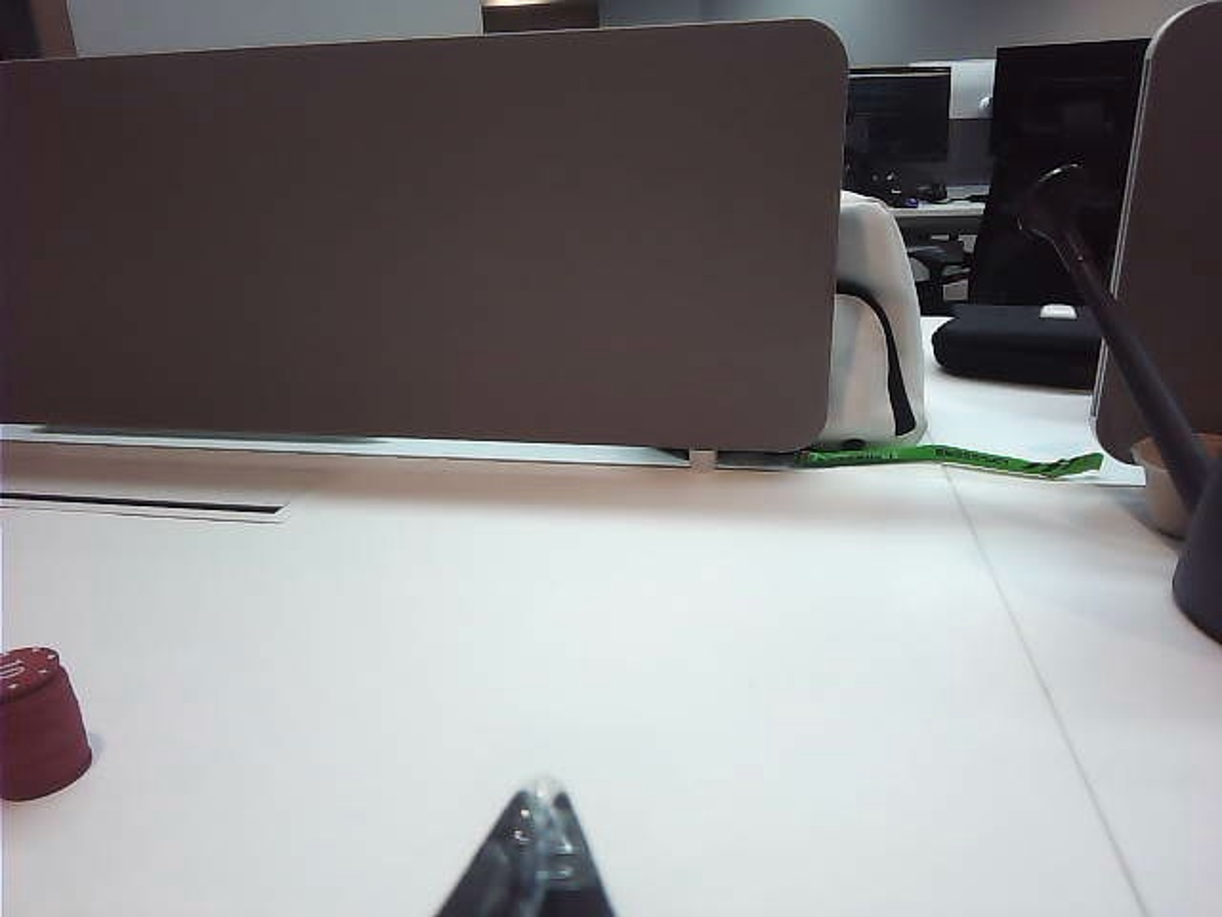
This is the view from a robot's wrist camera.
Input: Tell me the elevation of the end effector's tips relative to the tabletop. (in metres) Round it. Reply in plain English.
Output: I'd estimate 0.20m.
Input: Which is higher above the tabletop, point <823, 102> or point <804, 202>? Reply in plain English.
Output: Point <823, 102> is higher.
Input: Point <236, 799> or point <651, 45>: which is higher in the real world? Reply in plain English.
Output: It's point <651, 45>.
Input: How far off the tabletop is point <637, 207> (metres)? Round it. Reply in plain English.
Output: It's 0.22m up.
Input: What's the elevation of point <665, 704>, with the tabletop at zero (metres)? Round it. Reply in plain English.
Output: It's 0.00m up.
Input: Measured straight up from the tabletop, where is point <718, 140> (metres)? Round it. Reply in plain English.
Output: It's 0.26m up.
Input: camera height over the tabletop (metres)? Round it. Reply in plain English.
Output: The camera is at 0.26m.
